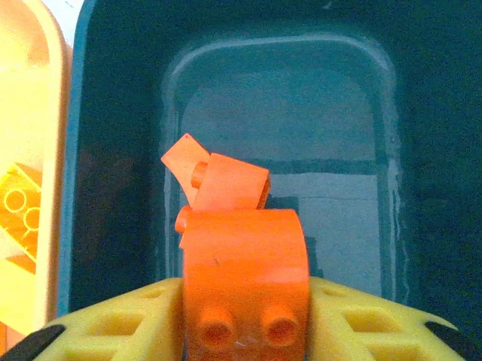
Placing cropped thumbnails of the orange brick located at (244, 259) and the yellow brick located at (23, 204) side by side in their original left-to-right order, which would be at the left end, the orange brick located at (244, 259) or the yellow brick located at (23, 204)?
The yellow brick
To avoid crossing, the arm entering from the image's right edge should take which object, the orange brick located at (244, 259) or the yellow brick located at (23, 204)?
The orange brick
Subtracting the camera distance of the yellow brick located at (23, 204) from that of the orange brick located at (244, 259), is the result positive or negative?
Negative
